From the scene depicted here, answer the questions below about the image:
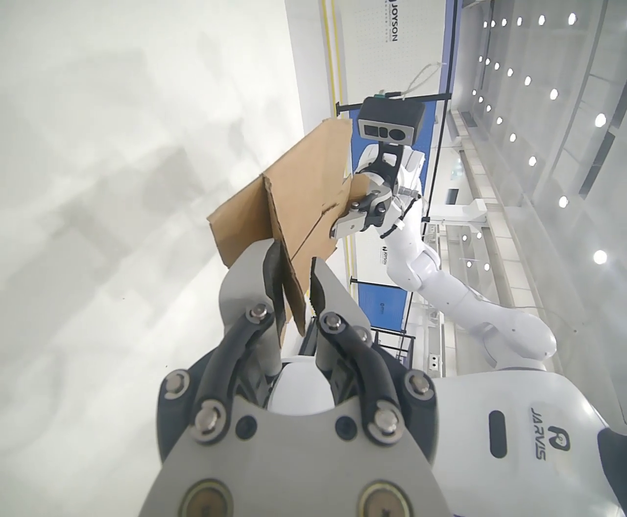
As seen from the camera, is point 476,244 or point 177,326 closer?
point 177,326

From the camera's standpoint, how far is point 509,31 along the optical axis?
4158mm

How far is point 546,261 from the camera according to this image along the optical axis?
13.560ft

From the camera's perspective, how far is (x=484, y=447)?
1.082 feet

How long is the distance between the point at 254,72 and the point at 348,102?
2.802 m

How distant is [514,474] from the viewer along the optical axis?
28.5 centimetres

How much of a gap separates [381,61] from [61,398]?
316.9 cm

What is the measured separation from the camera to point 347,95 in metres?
2.599

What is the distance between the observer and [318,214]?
0.210 metres

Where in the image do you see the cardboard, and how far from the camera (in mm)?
(299, 195), 165 mm

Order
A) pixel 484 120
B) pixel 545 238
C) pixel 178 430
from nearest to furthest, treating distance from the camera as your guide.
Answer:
1. pixel 178 430
2. pixel 545 238
3. pixel 484 120

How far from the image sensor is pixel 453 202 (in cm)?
561.1

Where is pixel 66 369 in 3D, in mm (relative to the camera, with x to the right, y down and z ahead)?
(-203, 94, 189)

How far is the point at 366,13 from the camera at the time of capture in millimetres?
2063

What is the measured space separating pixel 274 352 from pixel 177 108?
30.4 cm

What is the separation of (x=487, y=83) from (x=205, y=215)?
765.8 cm

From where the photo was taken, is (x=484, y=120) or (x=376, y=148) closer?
(x=376, y=148)

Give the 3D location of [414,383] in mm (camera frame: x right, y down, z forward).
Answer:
(34, 36, 69)
